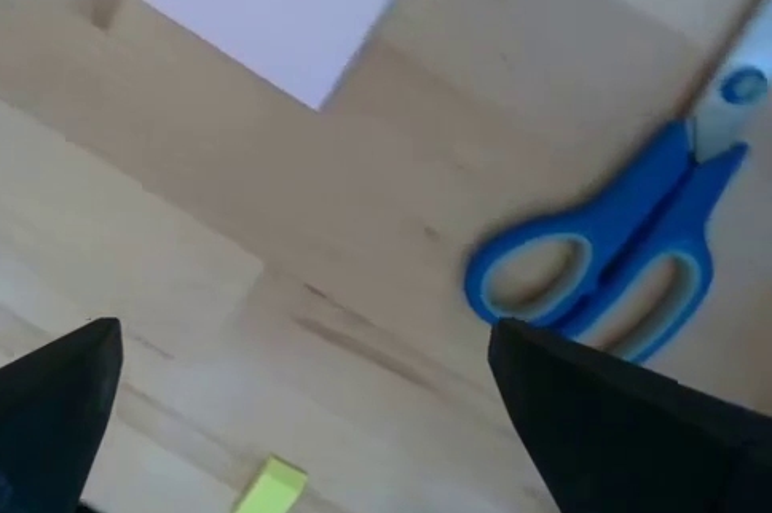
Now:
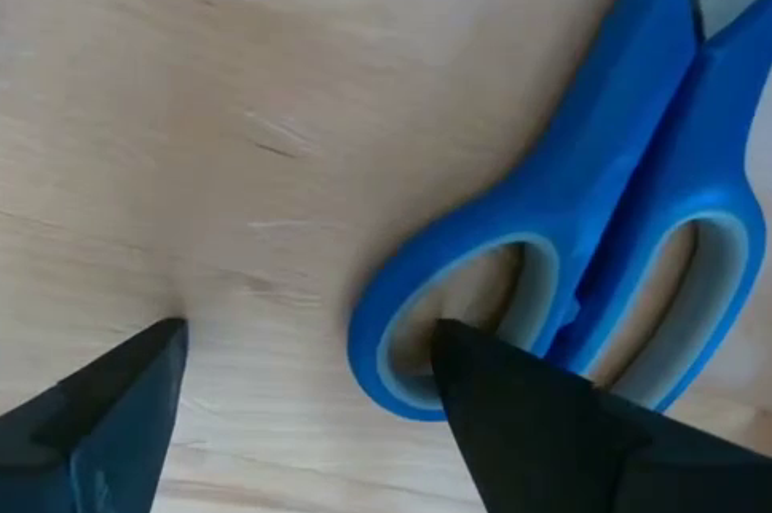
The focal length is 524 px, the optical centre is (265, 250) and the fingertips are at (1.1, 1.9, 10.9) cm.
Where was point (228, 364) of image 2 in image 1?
[397, 270]
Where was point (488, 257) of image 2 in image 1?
[557, 244]
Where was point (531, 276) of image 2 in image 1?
[577, 262]
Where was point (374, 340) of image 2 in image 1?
[479, 276]
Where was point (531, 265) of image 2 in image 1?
[579, 255]
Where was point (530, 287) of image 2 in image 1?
[574, 268]
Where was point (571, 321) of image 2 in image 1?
[590, 293]
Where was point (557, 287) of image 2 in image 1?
[586, 271]
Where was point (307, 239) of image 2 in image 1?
[462, 212]
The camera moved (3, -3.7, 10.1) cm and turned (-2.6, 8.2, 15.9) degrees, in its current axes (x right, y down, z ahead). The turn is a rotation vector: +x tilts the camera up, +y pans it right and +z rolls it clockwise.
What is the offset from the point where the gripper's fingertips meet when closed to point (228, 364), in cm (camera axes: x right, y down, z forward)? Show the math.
Same point in image 1: (397, 270)
Lens distortion: small
With the camera's turn undone = (397, 270) rotated by (2.6, -8.2, -15.9) degrees = (318, 220)
Shift in y = 220 - 364 = -144 px
Pixels from centre = 220 - 250 = -30 px
Depth = (focal length * move down - pixels from centre * move ahead) / shift = (524 * (-3.7) - (-30) * 10.1) / (-144) = (-1938.8 - (-303)) / (-144) = -1635.8 / (-144) = 11.4 cm
Right of the camera = (x - centre x) * depth / focal length = (228 - 265) * 11.4 / 524 = -0.8 cm
Down from the camera = (y - centre y) * depth / focal length = (364 - 250) * 11.4 / 524 = 2.5 cm
From the fingertips = (right, down, depth) - fingertips = (-0.8, 2.5, 11.4) - (1.1, 1.9, 10.9) = (-1.9, 0.6, 0.5) cm
Between the fingers? yes
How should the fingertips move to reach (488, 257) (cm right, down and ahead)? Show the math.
Same point in image 1: (557, 244)
Lens distortion: small
With the camera's turn undone = (557, 244) rotated by (2.6, -8.2, -15.9) degrees = (452, 156)
Shift in y = 156 - 257 = -101 px
Pixels from centre = 156 - 250 = -94 px
Depth = (focal length * move down - pixels from centre * move ahead) / shift = (524 * (-3.7) - (-94) * 10.1) / (-101) = (-1938.8 - (-949.4)) / (-101) = -989.4 / (-101) = 9.8 cm
Right of the camera = (x - centre x) * depth / focal length = (488 - 265) * 9.8 / 524 = 4.2 cm
Down from the camera = (y - centre y) * depth / focal length = (257 - 250) * 9.8 / 524 = 0.1 cm
From the fingertips = (right, down, depth) - fingertips = (4.2, 0.1, 9.8) - (1.1, 1.9, 10.9) = (3.1, -1.8, -1.1) cm
Between the fingers? no
